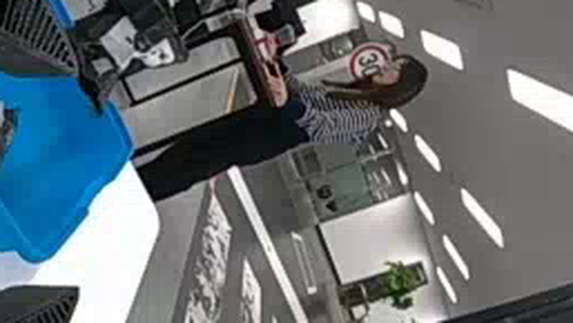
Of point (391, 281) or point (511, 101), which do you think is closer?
point (511, 101)

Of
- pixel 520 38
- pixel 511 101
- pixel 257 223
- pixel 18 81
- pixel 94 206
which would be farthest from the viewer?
pixel 257 223

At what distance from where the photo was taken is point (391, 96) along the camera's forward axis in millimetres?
2189

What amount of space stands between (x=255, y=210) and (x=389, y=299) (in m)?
2.408

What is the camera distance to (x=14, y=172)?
0.520m

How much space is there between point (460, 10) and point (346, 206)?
293.1cm

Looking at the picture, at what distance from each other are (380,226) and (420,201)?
1.987 feet

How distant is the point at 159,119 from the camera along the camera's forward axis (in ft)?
11.256

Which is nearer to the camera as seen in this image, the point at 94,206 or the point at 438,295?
the point at 94,206

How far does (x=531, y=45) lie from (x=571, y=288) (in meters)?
2.366

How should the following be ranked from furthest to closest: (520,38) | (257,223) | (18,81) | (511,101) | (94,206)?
(257,223)
(511,101)
(520,38)
(94,206)
(18,81)

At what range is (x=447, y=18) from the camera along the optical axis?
4.635 meters

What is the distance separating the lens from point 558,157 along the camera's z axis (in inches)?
147.22

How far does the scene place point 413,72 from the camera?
7.183 feet

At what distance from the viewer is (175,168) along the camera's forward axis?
2.192 m

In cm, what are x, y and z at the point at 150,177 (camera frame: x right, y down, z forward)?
(-63.6, 7.4, 220.7)

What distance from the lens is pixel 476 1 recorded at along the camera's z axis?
4091 mm

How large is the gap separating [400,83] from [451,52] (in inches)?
113.17

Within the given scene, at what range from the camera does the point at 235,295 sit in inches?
145.08

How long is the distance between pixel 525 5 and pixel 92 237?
12.072ft

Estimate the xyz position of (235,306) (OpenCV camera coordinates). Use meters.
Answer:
(-0.391, 1.092, 3.583)

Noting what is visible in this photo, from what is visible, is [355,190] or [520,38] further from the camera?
[355,190]

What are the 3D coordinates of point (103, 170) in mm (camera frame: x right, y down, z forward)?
(-221, 11, 566)
